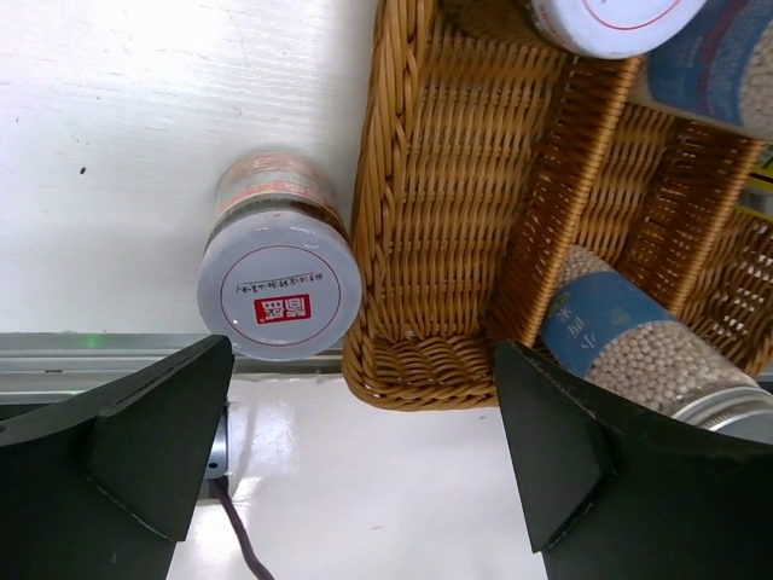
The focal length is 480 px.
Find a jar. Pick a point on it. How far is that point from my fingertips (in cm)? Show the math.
Where the fingertips would meet: at (360, 348), depth ~ 14.9 cm
Jar: at (280, 286), depth ~ 17.6 cm
Ahead = object depth - fingertip depth = 17.6 - 14.9 = 2.7 cm
Right of the fingertips ~ -3.0 cm
Down from the fingertips ~ -2.0 cm
Straight-line distance = sqrt(ahead**2 + right**2 + down**2) = sqrt(2.7**2 + (-3.0)**2 + (-2.0)**2) = 4.5 cm
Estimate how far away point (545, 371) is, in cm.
11.0
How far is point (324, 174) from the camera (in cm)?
25.1
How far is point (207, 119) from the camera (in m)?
0.226
